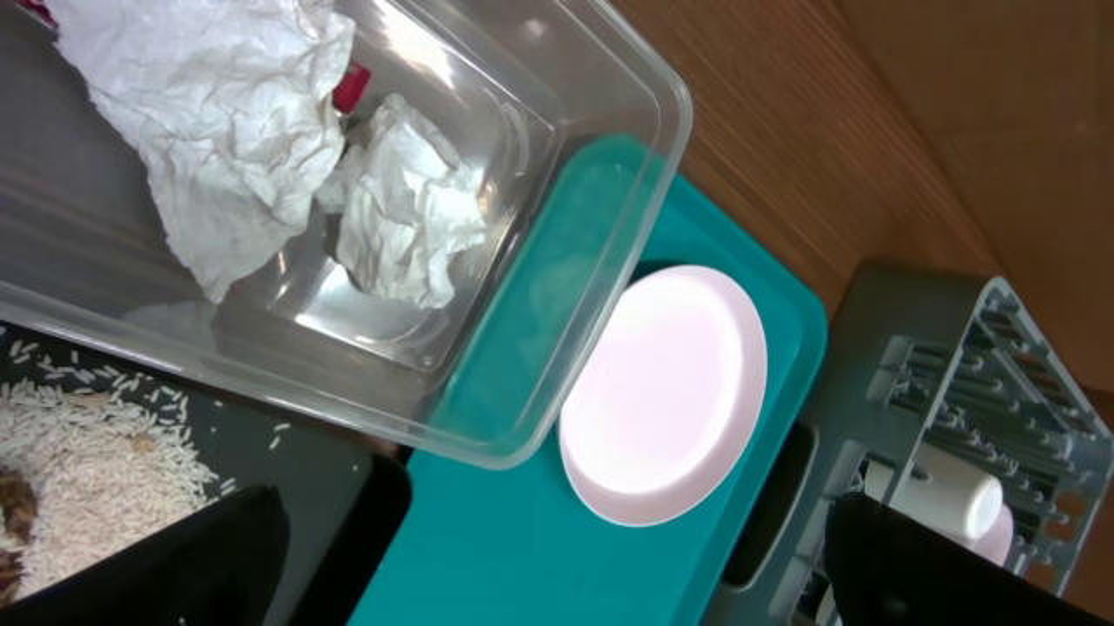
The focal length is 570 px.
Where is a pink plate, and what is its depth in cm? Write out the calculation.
Pixel: (664, 406)
Edges: (606, 517), (731, 280)
Span in the image = sqrt((731 - 606)^2 + (517 - 280)^2) = 268 px
True span ≈ 19.0 cm
Distance = focal length * true span / span in the image = 570 * 19.0 / 268 = 40.4 cm
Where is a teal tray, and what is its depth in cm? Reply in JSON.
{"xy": [505, 555], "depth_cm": 36.9}
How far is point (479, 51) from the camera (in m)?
0.295
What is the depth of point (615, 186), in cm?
27.6
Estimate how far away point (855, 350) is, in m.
0.487
